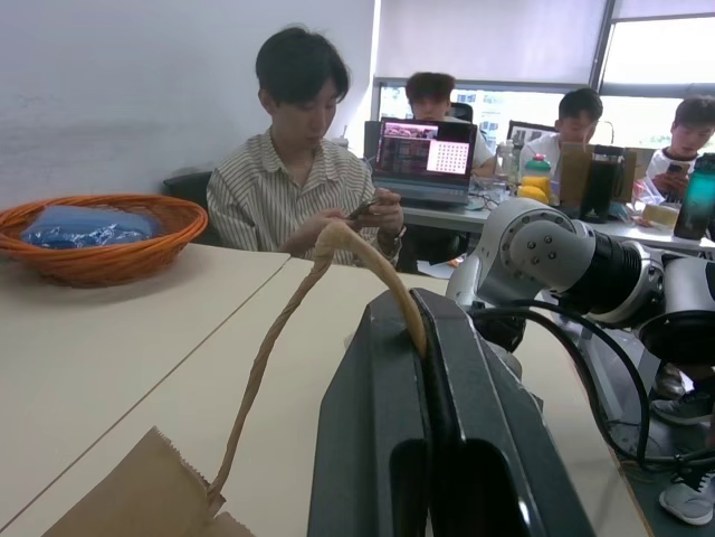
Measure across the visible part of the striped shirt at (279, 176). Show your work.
Actual span: about 21.7 cm
Edge pixels: (258, 135), (302, 222)
Span in pixels = sqrt((302 - 258)^2 + (222 - 135)^2) = 97 px
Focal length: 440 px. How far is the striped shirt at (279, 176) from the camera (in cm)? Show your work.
Depth = focal length * actual span / span in pixels = 440 * 21.7 / 97 = 98.4 cm
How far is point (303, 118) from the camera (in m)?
0.924
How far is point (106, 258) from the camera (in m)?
0.595
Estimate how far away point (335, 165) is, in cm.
103.0
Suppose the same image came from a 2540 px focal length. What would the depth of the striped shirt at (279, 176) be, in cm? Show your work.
Depth = focal length * actual span / span in pixels = 2540 * 21.7 / 97 = 568.2 cm
